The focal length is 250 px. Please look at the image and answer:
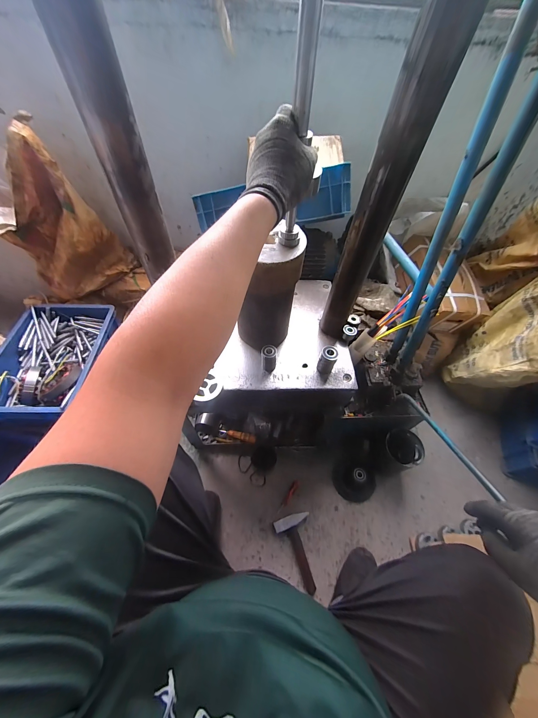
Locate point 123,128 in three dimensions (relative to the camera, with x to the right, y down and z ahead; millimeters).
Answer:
(-190, -300, 332)

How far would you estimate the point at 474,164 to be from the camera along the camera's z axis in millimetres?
431

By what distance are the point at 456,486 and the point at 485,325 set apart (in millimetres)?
592

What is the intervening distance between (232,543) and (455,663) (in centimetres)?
59.3

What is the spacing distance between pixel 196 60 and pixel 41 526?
1.079 m

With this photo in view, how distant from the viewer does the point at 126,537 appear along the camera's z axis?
165mm

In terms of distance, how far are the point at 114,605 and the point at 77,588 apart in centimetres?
3.4

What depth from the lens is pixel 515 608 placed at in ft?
1.183

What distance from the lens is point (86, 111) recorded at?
31.1 centimetres

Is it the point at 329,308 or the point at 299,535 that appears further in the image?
the point at 299,535

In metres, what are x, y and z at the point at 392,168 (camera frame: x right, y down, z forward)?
(0.182, -0.282, 0.377)

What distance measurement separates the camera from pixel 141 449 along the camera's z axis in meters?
0.186

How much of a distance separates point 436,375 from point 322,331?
0.759 meters

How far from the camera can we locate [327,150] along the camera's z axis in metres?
0.693

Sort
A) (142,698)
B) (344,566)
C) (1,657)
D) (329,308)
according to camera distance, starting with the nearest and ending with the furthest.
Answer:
(1,657)
(142,698)
(329,308)
(344,566)

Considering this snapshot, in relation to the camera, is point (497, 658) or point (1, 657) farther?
point (497, 658)

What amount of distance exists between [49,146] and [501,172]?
1.240 m

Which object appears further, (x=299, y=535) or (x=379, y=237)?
(x=299, y=535)

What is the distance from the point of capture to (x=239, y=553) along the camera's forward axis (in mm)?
777

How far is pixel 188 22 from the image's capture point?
646 millimetres

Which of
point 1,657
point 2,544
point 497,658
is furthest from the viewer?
point 497,658

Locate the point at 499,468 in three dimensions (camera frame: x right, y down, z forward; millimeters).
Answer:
(890, 422, 986)

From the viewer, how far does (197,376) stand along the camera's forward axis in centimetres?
25.3
